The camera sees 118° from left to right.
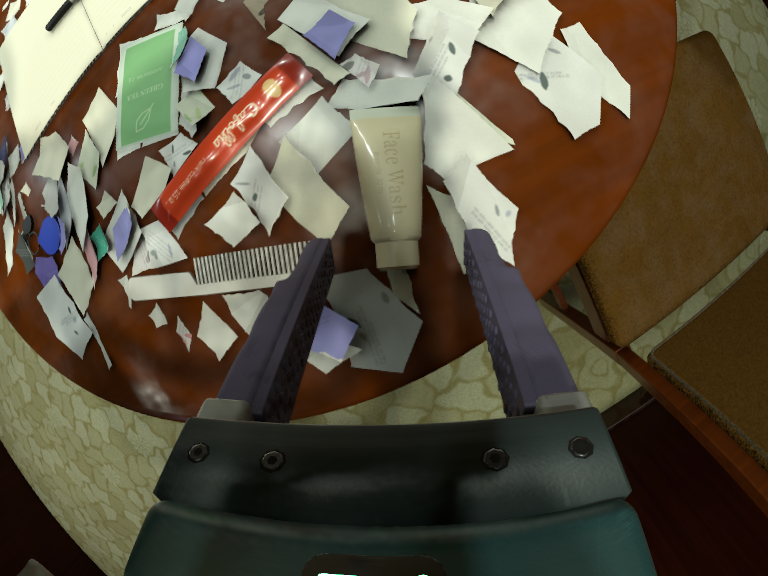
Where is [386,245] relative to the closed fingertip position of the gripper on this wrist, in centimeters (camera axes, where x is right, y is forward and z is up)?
(-0.5, 4.1, 0.7)

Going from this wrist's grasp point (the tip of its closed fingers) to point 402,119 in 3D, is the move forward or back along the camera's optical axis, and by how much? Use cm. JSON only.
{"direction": "forward", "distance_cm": 4.5}

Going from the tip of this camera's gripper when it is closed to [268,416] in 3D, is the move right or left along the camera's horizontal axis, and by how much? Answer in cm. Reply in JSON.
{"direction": "left", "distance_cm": 3.4}

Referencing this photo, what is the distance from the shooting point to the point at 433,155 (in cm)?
22.0

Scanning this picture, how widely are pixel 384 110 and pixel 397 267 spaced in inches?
3.88

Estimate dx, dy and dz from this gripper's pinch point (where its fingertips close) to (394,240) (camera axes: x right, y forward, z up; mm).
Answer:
(-1, 38, 9)

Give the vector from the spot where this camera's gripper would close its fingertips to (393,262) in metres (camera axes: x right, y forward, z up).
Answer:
(-0.001, 0.040, -0.003)

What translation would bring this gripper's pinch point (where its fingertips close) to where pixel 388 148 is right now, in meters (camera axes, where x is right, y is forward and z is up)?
(-0.004, 0.041, 0.064)

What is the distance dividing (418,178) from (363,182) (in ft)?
0.105

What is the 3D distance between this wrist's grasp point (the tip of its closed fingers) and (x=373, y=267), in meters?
0.071

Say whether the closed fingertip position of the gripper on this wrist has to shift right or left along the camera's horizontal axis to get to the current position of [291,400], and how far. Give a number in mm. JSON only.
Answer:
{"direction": "left", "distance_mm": 32}

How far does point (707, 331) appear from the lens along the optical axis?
1.388 ft

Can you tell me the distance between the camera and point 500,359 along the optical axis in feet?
0.323

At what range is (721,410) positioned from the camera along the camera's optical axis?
312mm

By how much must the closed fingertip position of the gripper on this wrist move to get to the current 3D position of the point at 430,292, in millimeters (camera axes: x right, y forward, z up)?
(23, 71, -20)

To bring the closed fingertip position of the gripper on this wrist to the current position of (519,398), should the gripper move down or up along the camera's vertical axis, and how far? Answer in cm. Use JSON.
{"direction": "down", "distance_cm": 4.3}

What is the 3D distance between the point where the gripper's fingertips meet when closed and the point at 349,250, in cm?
7.5

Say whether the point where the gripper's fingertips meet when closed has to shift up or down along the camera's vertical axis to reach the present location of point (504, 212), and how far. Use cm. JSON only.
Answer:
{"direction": "up", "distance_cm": 3.0}

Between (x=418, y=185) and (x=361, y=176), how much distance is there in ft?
0.111

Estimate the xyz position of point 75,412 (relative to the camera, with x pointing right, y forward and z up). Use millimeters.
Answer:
(-1410, 1230, -569)
